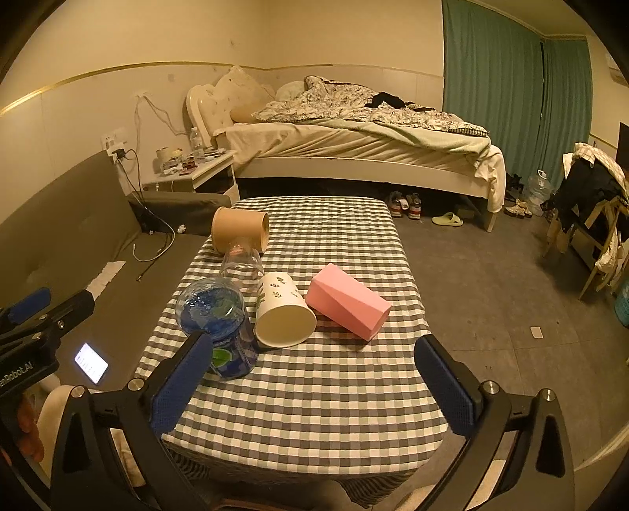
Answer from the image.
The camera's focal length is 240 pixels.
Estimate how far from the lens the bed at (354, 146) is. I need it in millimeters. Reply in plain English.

The bed at (354, 146) is at a depth of 1306 mm.

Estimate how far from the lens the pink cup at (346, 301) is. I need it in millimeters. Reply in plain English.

The pink cup at (346, 301) is at a depth of 280 mm.

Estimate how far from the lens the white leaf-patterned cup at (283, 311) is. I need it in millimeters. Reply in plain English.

The white leaf-patterned cup at (283, 311) is at a depth of 259 mm.

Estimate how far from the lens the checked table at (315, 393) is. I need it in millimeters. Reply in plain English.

The checked table at (315, 393) is at a depth of 241 mm.

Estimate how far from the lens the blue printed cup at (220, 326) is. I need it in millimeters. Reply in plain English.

The blue printed cup at (220, 326) is at a depth of 206 mm.

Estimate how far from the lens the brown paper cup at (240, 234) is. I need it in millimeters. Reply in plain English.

The brown paper cup at (240, 234) is at a depth of 391 mm.

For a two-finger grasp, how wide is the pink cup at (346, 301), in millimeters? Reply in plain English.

The pink cup at (346, 301) is roughly 57 mm across.

